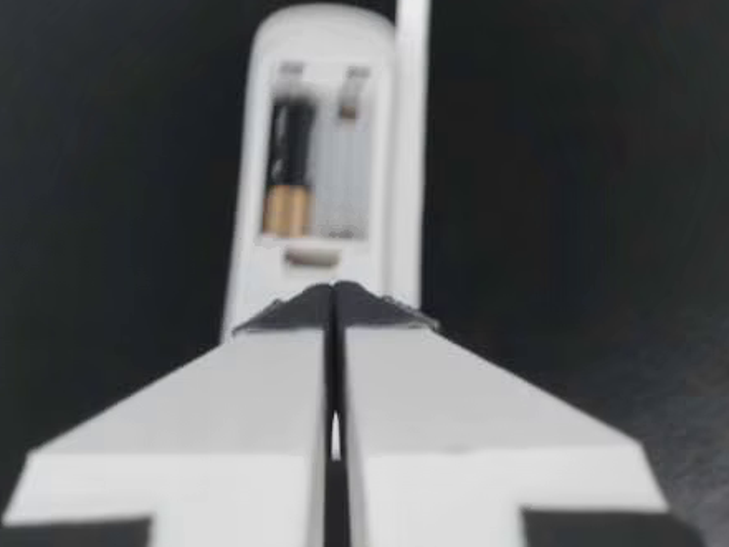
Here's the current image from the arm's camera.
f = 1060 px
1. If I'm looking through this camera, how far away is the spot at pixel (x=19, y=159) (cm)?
32.7 cm
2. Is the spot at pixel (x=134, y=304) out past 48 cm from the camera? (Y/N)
N
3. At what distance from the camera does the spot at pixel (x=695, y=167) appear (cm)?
33.1 cm
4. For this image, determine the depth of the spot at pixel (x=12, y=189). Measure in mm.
323 mm
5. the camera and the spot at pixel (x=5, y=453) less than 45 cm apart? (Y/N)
Y
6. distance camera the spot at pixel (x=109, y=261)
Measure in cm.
31.6 cm
